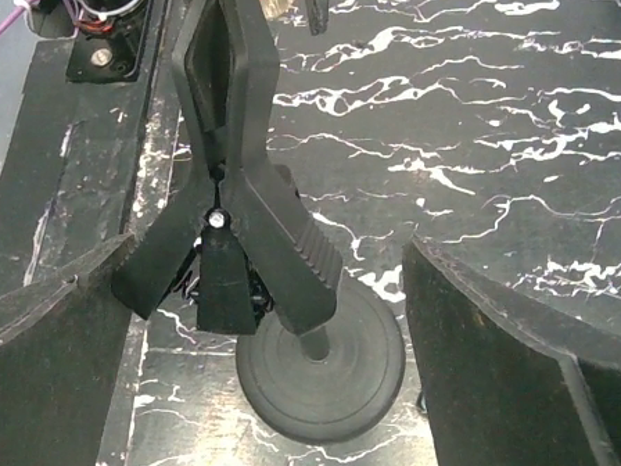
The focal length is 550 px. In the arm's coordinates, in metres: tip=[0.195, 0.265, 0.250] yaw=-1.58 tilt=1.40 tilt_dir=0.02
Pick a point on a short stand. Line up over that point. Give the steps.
Short stand: pixel (320, 370)
Spot straight below the gripper: (268, 248)
Error right in the image ≈ 0.002 m
Error up in the image ≈ 0.011 m, ignoring height (the point only appears below the landing spot because of the viewpoint)
Image right, in the arm's axes = (cos(yaw), sin(yaw)) = (cos(-1.58), sin(-1.58)) = (-0.009, -1.000)
Image up, in the arm's axes = (-sin(yaw), cos(yaw)) = (1.000, -0.009)
Move = error right · image right + error up · image up = 0.002 · (-0.009, -1.000) + 0.011 · (1.000, -0.009) = (0.011, -0.002) m
New position = tip + move = (0.195, 0.265) + (0.011, -0.002) = (0.206, 0.263) m
Length of the move = √(0.011² + (-0.002)²) = 0.011 m
Lined up before moving (within 0.02 m)? 0.011 < 0.02, so yes
